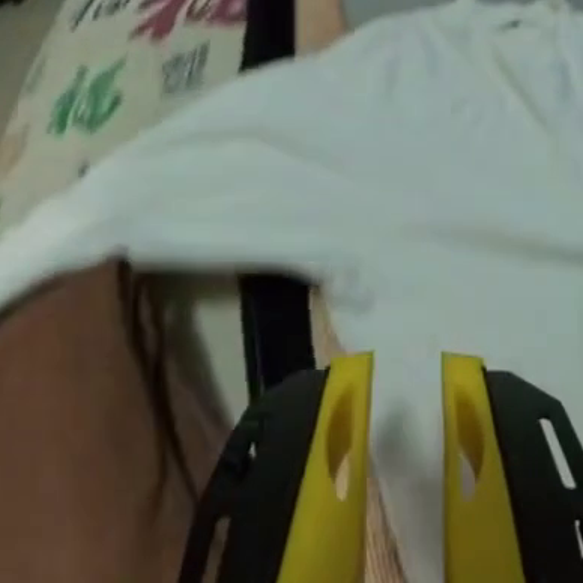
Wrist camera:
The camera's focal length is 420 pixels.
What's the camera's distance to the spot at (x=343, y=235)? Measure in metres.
That's 0.441 metres.
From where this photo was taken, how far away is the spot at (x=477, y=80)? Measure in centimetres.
Roughly 47.5 centimetres.
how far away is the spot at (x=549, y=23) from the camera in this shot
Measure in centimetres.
The spot at (x=549, y=23) sits about 49.1 centimetres away.
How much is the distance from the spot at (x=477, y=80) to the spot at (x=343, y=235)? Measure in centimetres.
Somewhere around 28.1 centimetres.
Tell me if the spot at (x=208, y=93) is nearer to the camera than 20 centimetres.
No
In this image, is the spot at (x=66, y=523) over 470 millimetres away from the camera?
No
